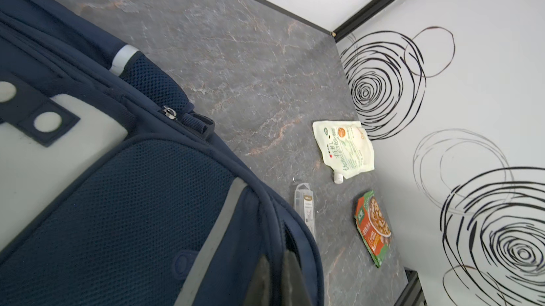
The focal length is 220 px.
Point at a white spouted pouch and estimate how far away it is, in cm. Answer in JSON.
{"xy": [345, 145], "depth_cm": 55.7}
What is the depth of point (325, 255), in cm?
41.7
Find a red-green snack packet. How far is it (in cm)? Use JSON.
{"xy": [371, 224], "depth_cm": 53.7}
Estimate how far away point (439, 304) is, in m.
0.59
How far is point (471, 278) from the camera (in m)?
0.54
